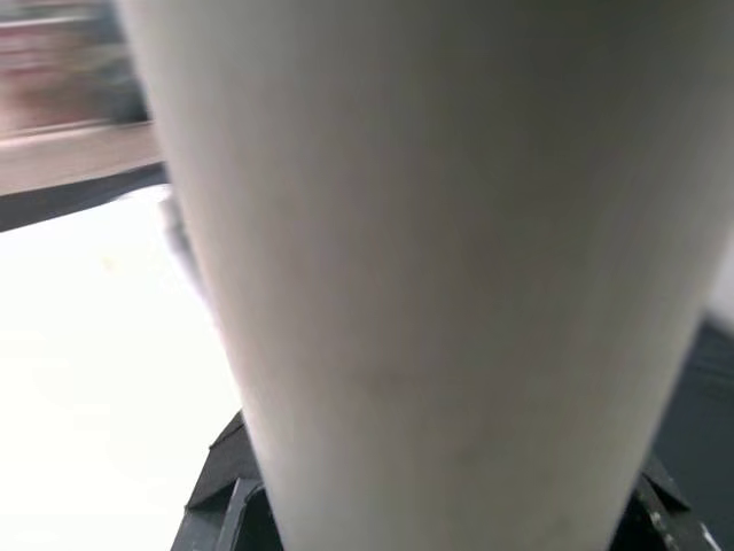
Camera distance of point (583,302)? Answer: roughly 45 mm
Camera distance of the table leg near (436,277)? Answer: roughly 44 mm
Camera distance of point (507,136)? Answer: roughly 39 mm
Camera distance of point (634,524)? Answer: roughly 64 mm
